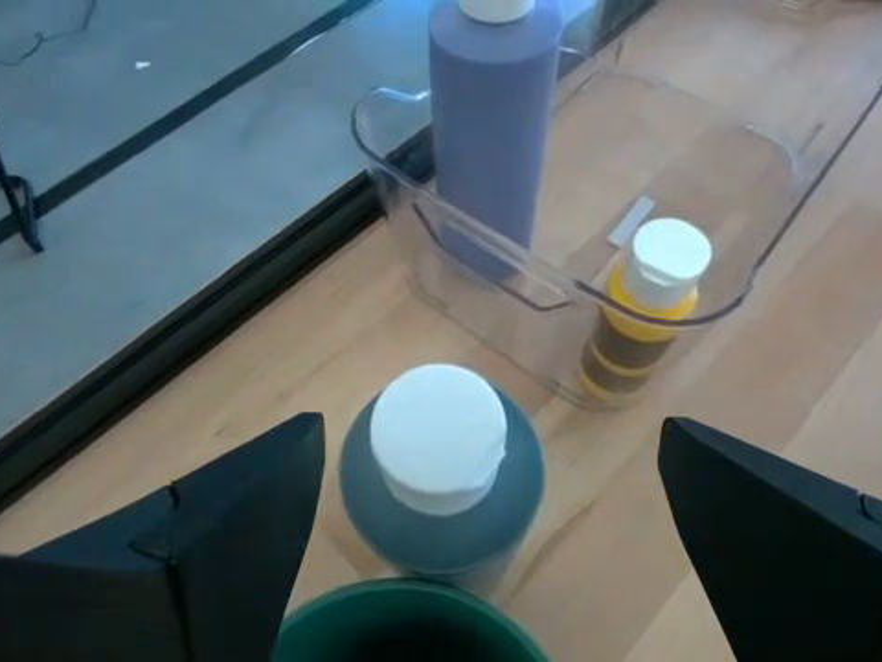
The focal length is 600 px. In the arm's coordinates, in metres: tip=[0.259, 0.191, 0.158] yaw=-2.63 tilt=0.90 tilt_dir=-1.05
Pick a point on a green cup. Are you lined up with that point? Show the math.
Green cup: at (390, 618)
Where the gripper would land, going straight down: (488, 455)
Gap right in the image ≈ -0.024 m
Gap up in the image ≈ -0.023 m
Image right, in the arm's axes = (cos(yaw), sin(yaw)) = (cos(-2.63), sin(-2.63)) = (-0.872, -0.490)
Image up, in the arm's axes = (-sin(yaw), cos(yaw)) = (0.490, -0.872)
Move = gap right × image right + gap up × image up = -0.024 × (-0.872, -0.490) + (-0.023) × (0.490, -0.872) = (0.010, 0.032) m
New position = tip + move = (0.259, 0.191) + (0.010, 0.032) = (0.269, 0.223) m
Distance to move = √(0.010² + 0.032²) = 0.034 m
Lined up (within 0.02 m)? 0.034 ≥ 0.02, so no
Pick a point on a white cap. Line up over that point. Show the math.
White cap: at (440, 420)
Where the gripper would land, going straight down: (488, 455)
Gap right in the image ≈ -0.010 m
Gap up in the image ≈ 0.007 m
Image right, in the arm's axes = (cos(yaw), sin(yaw)) = (cos(-2.63), sin(-2.63)) = (-0.872, -0.490)
Image up, in the arm's axes = (-sin(yaw), cos(yaw)) = (0.490, -0.872)
Move = gap right × image right + gap up × image up = -0.010 × (-0.872, -0.490) + 0.007 × (0.490, -0.872) = (0.012, -0.001) m
New position = tip + move = (0.259, 0.191) + (0.012, -0.001) = (0.271, 0.190) m
Distance to move = √(0.012² + (-0.001)²) = 0.012 m
Already lined up (within 0.02 m)? 0.012 < 0.02, so yes
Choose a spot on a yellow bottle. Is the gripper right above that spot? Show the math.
Yellow bottle: at (653, 285)
Where the gripper would land, going straight down: (488, 455)
Gap right in the image ≈ 0.064 m
Gap up in the image ≈ 0.084 m
Image right, in the arm's axes = (cos(yaw), sin(yaw)) = (cos(-2.63), sin(-2.63)) = (-0.872, -0.490)
Image up, in the arm's axes = (-sin(yaw), cos(yaw)) = (0.490, -0.872)
Move = gap right × image right + gap up × image up = 0.064 × (-0.872, -0.490) + 0.084 × (0.490, -0.872) = (-0.015, -0.105) m
New position = tip + move = (0.259, 0.191) + (-0.015, -0.105) = (0.244, 0.086) m
Distance to move = √((-0.015)² + (-0.105)²) = 0.106 m
Lined up (within 0.02 m)? 0.106 ≥ 0.02, so no
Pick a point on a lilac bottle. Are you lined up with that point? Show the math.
Lilac bottle: at (493, 35)
Where the gripper would land, going straight down: (488, 455)
Gap right in the image ≈ 0.010 m
Gap up in the image ≈ 0.158 m
Image right, in the arm's axes = (cos(yaw), sin(yaw)) = (cos(-2.63), sin(-2.63)) = (-0.872, -0.490)
Image up, in the arm's axes = (-sin(yaw), cos(yaw)) = (0.490, -0.872)
Move = gap right × image right + gap up × image up = 0.010 × (-0.872, -0.490) + 0.158 × (0.490, -0.872) = (0.069, -0.143) m
New position = tip + move = (0.259, 0.191) + (0.069, -0.143) = (0.328, 0.048) m
Distance to move = √(0.069² + (-0.143)²) = 0.159 m
Lined up (within 0.02 m)? 0.159 ≥ 0.02, so no
